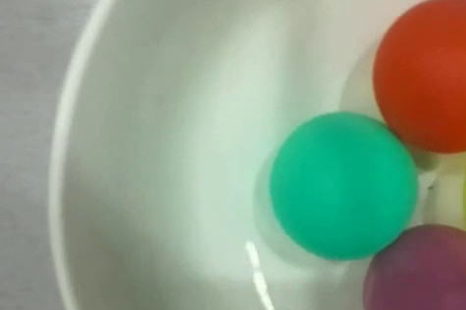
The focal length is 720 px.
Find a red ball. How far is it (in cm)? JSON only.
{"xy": [452, 55], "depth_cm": 17.2}
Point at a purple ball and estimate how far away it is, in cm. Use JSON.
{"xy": [436, 290], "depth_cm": 18.8}
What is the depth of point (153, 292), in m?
0.18
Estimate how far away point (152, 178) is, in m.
0.18
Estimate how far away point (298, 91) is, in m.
0.20
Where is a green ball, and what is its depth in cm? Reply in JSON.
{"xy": [343, 168], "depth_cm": 17.6}
